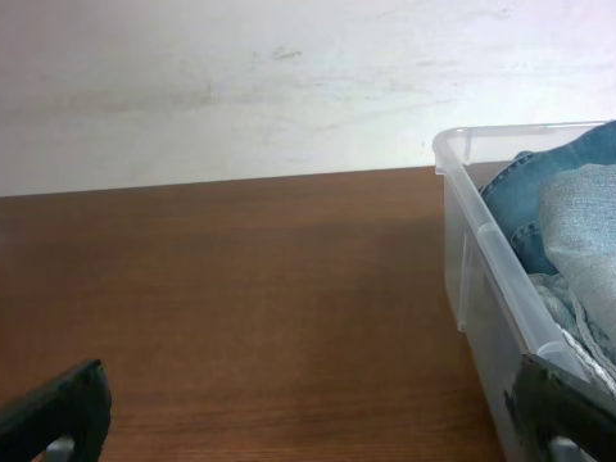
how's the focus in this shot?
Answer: the table and bin are fairly clear, but the gripper tips at the bottom look blurry.
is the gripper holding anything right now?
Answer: no, nothing between its fingers
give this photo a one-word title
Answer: laundry
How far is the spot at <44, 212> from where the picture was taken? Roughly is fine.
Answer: 60 centimetres.
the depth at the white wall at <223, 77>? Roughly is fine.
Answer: 57 centimetres.
